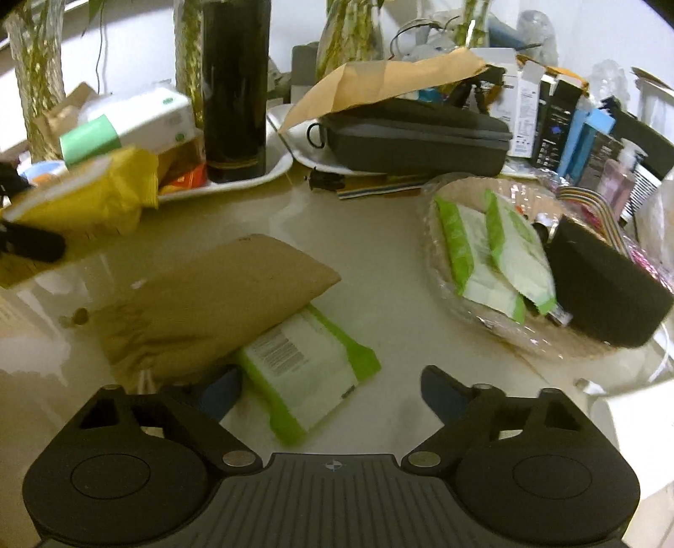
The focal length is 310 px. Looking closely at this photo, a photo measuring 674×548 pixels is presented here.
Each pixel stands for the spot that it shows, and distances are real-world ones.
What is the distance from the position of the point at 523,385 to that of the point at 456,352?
5.2cm

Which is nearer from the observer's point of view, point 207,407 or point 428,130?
point 207,407

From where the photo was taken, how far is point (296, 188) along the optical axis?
0.996 ft

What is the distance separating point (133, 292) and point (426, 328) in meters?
0.182

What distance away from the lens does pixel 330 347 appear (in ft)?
0.513

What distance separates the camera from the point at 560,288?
185 mm

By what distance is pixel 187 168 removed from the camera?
29.0 centimetres

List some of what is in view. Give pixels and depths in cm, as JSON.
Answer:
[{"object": "green pack", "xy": [303, 367], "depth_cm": 14.8}, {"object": "counter", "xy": [387, 269], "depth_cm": 23.0}, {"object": "brown pouch", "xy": [211, 303], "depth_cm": 15.6}]

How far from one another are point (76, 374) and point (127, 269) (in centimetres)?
9.7

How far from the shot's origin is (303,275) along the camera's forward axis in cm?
16.5

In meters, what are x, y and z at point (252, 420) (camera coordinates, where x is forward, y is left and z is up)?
(0.145, 0.040, -0.063)

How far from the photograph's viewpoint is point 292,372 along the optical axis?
14.5 cm

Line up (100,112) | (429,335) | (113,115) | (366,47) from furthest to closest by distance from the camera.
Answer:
(366,47), (100,112), (113,115), (429,335)

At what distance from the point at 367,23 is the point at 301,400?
0.492 meters

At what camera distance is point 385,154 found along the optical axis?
27.2 cm

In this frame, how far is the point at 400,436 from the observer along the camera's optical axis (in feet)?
0.477

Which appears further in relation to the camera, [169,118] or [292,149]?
[292,149]

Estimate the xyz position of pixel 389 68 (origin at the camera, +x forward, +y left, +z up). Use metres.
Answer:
(0.264, -0.058, 0.233)
